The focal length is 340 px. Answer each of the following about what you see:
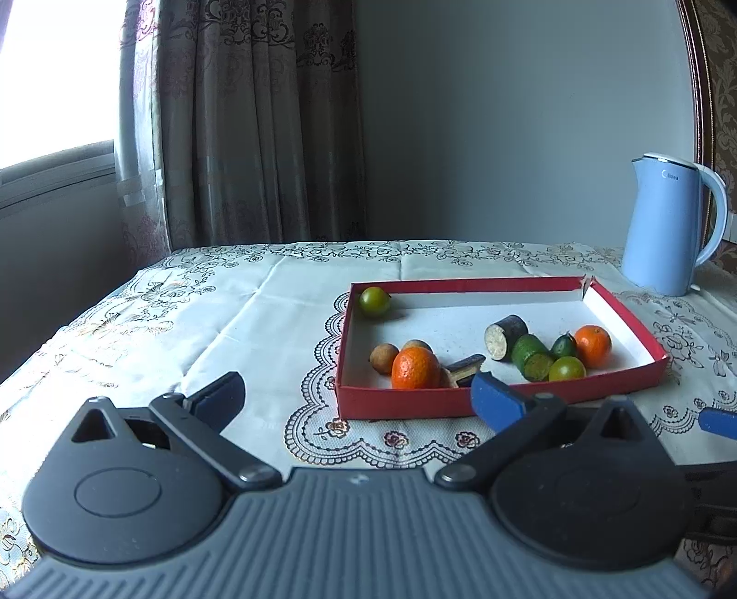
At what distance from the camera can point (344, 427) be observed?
24.5 cm

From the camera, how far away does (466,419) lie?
24.3 centimetres

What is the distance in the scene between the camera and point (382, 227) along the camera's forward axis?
1.37m

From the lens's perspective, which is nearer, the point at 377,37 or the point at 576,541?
the point at 576,541

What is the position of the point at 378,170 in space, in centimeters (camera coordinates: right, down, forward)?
(7.8, -47.3, 128.5)

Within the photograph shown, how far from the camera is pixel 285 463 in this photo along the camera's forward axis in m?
0.21

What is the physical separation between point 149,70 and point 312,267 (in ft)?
1.99

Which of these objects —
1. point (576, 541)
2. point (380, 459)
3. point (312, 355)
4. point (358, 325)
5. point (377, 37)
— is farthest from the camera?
point (377, 37)

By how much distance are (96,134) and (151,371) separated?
74.5 centimetres

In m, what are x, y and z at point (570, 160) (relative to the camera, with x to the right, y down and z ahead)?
(0.681, -0.424, 0.894)

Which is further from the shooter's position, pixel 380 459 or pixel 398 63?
pixel 398 63

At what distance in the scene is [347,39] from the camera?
3.564 feet

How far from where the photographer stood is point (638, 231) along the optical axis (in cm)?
43.7

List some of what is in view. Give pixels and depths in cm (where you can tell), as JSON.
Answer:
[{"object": "dark wedge", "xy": [463, 369], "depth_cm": 24.5}, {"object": "dark-skinned stub", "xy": [505, 337], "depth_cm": 28.8}, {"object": "pale blue kettle", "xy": [668, 226]}, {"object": "shallow red box", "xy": [461, 286], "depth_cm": 39.7}]

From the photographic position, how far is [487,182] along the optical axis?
1092mm

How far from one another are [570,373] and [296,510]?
25.6 cm

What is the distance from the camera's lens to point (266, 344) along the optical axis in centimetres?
34.7

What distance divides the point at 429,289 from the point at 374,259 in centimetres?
18.7
